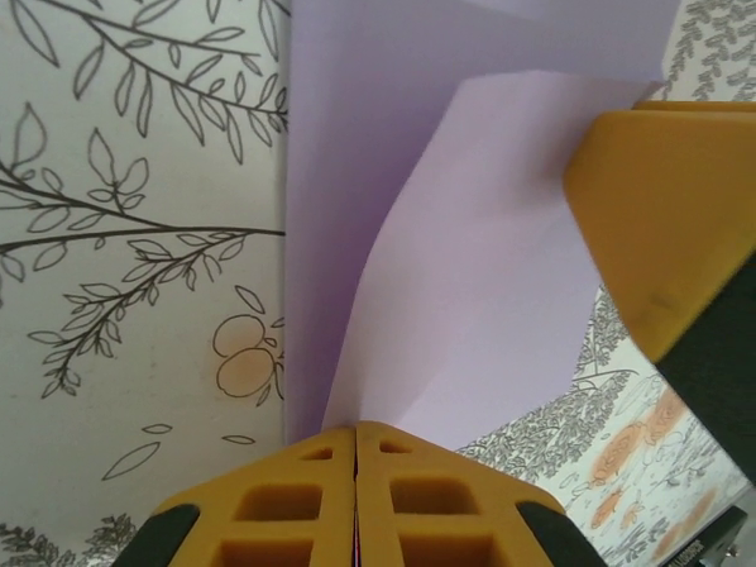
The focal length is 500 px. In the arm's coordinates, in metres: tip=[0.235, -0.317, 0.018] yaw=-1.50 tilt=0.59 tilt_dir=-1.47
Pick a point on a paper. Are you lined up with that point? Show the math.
Paper: pixel (386, 42)
Going straight down, the gripper lands at: (335, 426)
Error right in the image ≈ 0.012 m
Error up in the image ≈ 0.069 m
Image right, in the arm's axes = (cos(yaw), sin(yaw)) = (cos(-1.50), sin(-1.50)) = (0.071, -0.997)
Image up, in the arm's axes = (-sin(yaw), cos(yaw)) = (0.997, 0.071)
Move = error right × image right + error up × image up = 0.012 × (0.071, -0.997) + 0.069 × (0.997, 0.071) = (0.070, -0.007) m
Goal = tip + move = (0.235, -0.317) + (0.070, -0.007) = (0.305, -0.324) m
Distance to move = √(0.070² + (-0.007)²) = 0.070 m
Lined up (within 0.02 m)? 0.070 ≥ 0.02, so no
